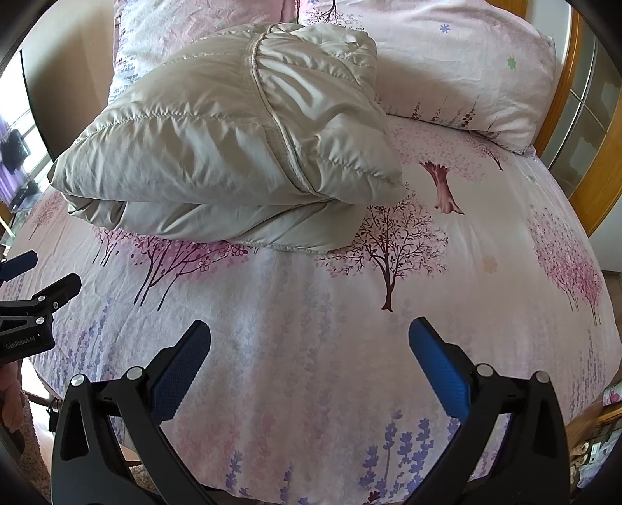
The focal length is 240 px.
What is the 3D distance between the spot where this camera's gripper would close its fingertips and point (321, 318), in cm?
3.7

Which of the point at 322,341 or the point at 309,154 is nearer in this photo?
the point at 309,154

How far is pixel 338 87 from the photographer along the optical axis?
0.128 m

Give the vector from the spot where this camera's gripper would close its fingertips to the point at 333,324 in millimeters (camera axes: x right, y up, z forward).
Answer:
(15, -14, 32)

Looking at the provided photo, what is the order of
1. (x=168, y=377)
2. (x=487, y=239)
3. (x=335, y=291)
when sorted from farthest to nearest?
(x=487, y=239)
(x=335, y=291)
(x=168, y=377)

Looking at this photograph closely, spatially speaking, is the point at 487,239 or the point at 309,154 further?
the point at 487,239

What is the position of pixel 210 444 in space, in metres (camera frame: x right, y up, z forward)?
(-0.064, -0.123, 0.106)

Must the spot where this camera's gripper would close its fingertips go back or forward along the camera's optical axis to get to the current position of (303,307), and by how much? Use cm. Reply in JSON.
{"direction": "forward", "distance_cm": 4.0}

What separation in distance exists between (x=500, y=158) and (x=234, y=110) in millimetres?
499

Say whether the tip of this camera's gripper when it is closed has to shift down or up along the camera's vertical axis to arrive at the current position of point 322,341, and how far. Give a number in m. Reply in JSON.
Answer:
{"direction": "down", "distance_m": 0.023}

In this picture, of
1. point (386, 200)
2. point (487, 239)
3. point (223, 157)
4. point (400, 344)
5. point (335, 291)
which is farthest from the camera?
point (487, 239)

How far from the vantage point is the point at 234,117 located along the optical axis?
0.104 metres

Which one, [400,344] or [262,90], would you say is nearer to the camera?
[262,90]

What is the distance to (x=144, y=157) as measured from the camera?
9.6 cm

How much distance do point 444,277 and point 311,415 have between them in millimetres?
154

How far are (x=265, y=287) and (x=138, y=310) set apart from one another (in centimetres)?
11.3

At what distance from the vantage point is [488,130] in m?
0.357

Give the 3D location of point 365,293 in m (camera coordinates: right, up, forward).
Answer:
(0.042, -0.031, 0.177)

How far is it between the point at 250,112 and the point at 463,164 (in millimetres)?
338

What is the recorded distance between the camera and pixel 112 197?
0.109 meters

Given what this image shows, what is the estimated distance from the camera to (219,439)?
110 mm

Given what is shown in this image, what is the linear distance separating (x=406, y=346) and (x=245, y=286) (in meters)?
0.127

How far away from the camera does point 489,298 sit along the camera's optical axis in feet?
0.570

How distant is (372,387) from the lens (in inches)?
5.34

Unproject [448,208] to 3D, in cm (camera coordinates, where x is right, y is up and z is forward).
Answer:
(15.6, 5.0, 23.7)

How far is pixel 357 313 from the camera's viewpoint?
0.549 ft

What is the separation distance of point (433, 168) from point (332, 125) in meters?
0.230
